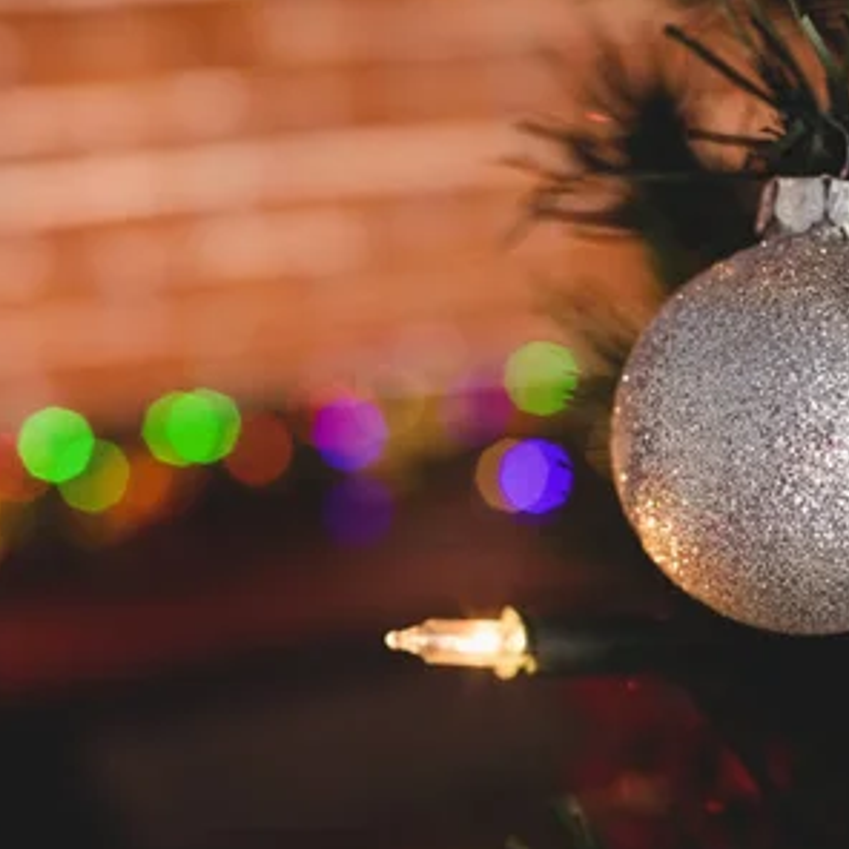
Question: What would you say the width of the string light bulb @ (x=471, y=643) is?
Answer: Around 0.7 centimeters across.

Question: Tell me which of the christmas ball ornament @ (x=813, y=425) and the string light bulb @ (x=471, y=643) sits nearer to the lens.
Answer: Should be the christmas ball ornament.

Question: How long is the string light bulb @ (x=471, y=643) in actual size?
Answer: Probably 2.3 centimeters.

